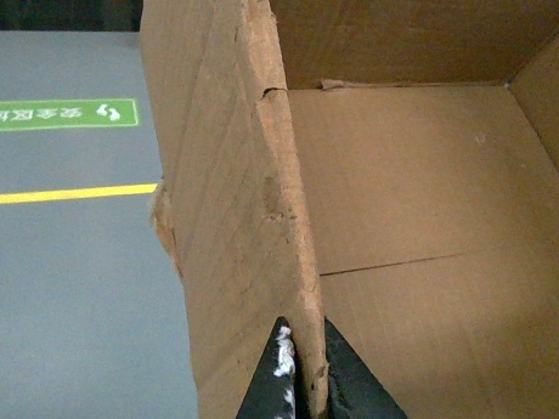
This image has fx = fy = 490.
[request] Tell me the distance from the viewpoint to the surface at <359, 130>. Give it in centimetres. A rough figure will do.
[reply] 36 cm
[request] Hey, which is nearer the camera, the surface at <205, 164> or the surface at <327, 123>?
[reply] The surface at <205, 164>
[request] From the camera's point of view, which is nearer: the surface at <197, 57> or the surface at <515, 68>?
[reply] The surface at <197, 57>
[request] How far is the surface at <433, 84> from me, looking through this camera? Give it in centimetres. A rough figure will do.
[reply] 41 cm
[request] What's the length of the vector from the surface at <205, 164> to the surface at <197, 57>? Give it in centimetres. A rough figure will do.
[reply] 4 cm
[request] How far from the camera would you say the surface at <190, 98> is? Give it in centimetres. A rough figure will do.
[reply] 18 cm
